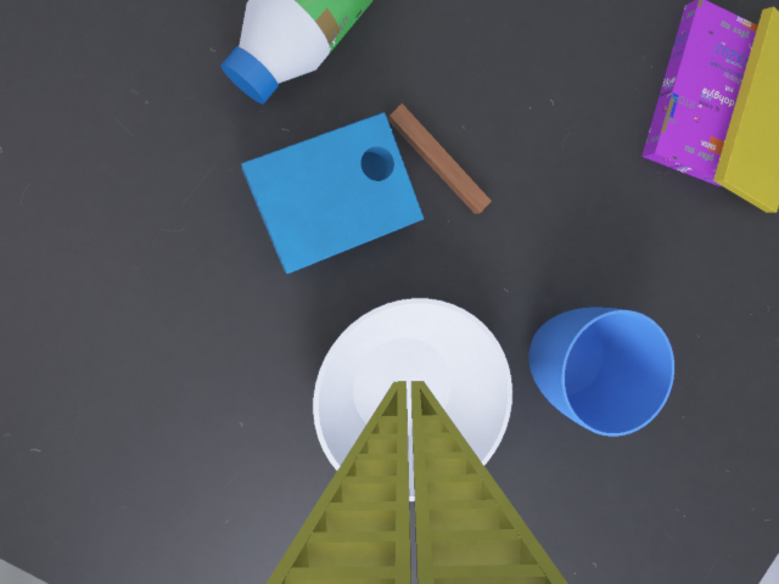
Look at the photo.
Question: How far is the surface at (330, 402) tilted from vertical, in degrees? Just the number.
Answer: 39

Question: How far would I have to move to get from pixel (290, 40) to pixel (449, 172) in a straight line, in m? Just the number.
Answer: 0.127

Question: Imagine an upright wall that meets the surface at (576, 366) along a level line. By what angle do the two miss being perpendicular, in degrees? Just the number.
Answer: 0

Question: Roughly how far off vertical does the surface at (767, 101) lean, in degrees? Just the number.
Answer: 74

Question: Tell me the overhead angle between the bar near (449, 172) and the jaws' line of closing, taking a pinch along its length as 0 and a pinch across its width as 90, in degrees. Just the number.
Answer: 46

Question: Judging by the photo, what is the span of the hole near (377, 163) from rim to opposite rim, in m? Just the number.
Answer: 0.020

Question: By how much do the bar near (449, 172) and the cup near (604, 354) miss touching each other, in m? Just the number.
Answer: 0.088

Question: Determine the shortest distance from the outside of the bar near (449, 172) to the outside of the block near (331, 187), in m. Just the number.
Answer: 0.010

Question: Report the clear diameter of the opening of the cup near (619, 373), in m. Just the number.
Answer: 0.076

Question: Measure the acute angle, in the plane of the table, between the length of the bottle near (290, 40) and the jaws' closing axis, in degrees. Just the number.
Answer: 49

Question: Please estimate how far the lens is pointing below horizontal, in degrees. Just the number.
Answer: 76

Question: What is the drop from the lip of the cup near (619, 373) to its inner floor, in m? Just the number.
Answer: 0.060

